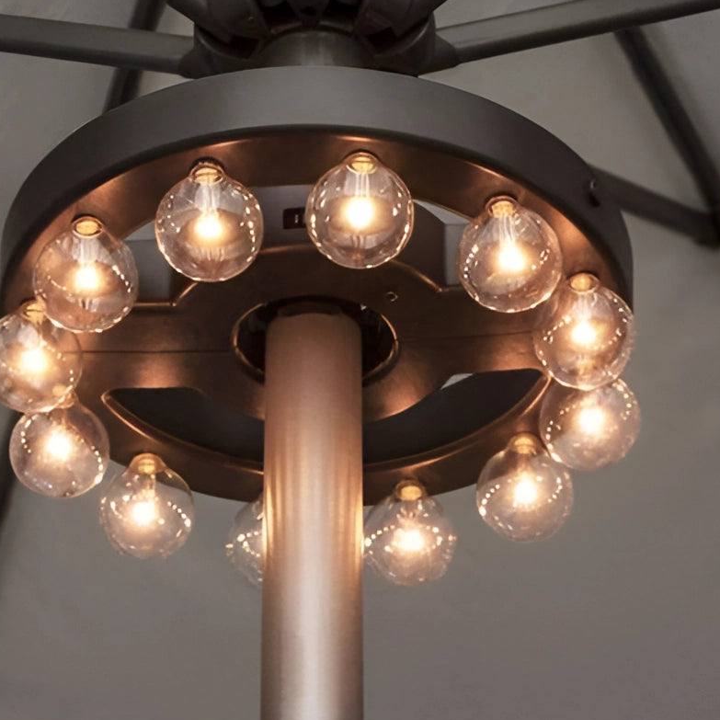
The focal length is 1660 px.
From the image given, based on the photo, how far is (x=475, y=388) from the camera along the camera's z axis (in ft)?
8.63

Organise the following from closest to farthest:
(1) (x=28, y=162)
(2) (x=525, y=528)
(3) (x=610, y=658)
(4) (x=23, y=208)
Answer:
(4) (x=23, y=208), (2) (x=525, y=528), (1) (x=28, y=162), (3) (x=610, y=658)

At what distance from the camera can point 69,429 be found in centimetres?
245

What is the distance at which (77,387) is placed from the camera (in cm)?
243

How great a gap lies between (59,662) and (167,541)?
1552 millimetres

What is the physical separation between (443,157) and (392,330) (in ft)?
1.61

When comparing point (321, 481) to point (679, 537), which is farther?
point (679, 537)

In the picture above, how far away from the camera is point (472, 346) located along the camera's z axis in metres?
2.38

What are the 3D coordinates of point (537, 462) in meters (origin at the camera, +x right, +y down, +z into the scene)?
(0.27, 0.16, 2.54)

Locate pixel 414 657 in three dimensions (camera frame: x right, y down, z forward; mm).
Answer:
(130, 713, 4011)

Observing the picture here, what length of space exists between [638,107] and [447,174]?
1400 mm

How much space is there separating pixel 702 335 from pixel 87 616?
1601 mm

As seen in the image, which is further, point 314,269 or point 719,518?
point 719,518

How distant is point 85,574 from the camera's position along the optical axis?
13.0 ft

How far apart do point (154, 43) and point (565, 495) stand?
920 mm

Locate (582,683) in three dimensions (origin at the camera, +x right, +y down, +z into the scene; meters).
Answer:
(0.53, 0.77, 4.00)

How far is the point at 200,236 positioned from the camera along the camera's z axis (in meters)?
2.00

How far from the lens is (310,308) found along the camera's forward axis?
236 cm

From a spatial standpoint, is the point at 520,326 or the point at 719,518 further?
the point at 719,518

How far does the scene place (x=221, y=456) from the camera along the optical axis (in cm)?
266

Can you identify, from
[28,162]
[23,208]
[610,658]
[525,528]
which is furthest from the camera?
[610,658]

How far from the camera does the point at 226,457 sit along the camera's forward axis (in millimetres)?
2662

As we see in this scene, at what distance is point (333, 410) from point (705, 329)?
4.89ft
